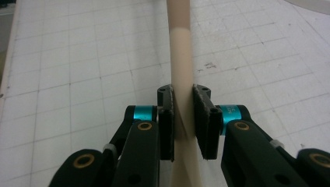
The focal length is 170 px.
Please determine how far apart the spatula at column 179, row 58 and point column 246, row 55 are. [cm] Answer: 8.5 cm
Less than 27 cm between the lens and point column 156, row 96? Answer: Yes
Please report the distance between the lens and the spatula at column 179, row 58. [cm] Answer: 9.1 cm
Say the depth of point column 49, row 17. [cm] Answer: 16.5 cm
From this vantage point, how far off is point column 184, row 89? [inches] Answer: 3.4 in
